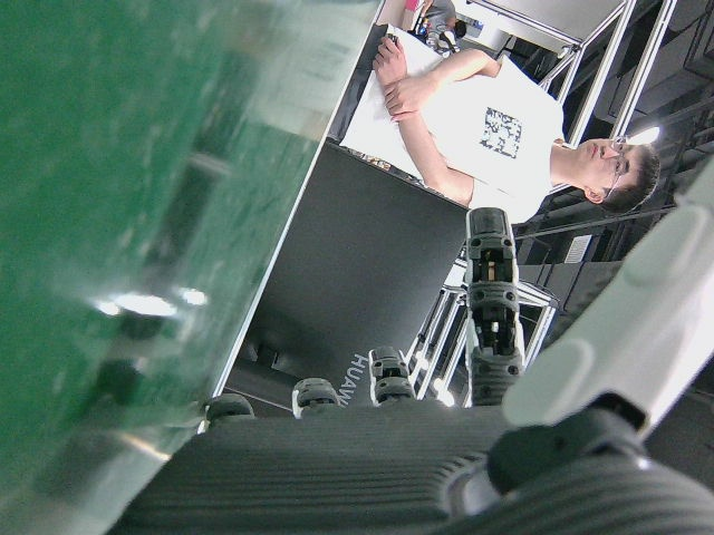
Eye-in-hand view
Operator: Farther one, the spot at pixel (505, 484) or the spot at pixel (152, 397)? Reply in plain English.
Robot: Comparing the spot at pixel (152, 397) and the spot at pixel (505, 484), the more distant object is the spot at pixel (152, 397).
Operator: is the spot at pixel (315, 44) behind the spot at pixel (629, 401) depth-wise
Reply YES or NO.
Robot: YES
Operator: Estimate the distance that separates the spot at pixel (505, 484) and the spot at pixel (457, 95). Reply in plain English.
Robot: Measured point to point, the spot at pixel (505, 484) and the spot at pixel (457, 95) are 1393 mm apart.
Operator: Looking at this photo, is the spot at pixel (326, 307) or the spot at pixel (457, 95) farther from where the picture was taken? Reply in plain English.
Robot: From the camera's viewpoint, the farther of the spot at pixel (326, 307) and the spot at pixel (457, 95) is the spot at pixel (457, 95).
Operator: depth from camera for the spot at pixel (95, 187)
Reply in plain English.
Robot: The depth at the spot at pixel (95, 187) is 64 mm.
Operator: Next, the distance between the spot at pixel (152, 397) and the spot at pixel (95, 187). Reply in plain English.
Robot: The spot at pixel (152, 397) and the spot at pixel (95, 187) sit about 84 mm from each other.
